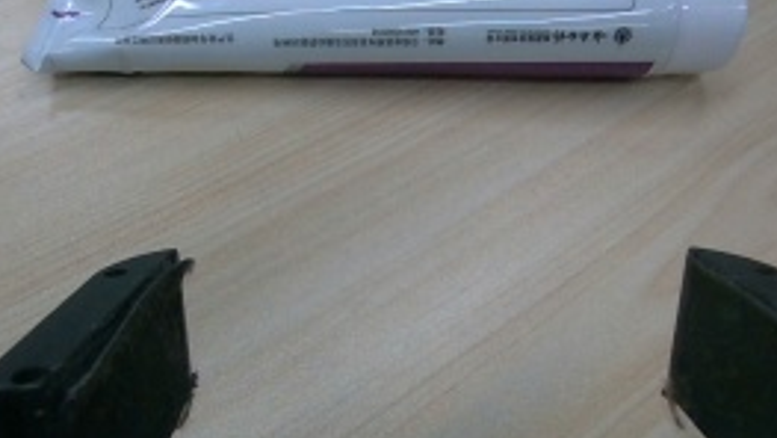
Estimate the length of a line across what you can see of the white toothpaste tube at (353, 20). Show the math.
Actual span ~ 19.9 cm
Opposite edges: (42, 20), (745, 20)
Apparent span = 745 - 42 = 703 px
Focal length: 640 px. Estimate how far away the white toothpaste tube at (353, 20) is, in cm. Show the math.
Distance from the camera = focal length * actual span / apparent span = 640 * 19.9 / 703 = 18.1 cm
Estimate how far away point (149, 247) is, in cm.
15.1
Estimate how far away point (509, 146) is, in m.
0.18
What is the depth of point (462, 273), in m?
0.15
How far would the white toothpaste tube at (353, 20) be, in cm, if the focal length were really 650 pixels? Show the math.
Distance from the camera = focal length * actual span / apparent span = 650 * 19.9 / 703 = 18.4 cm
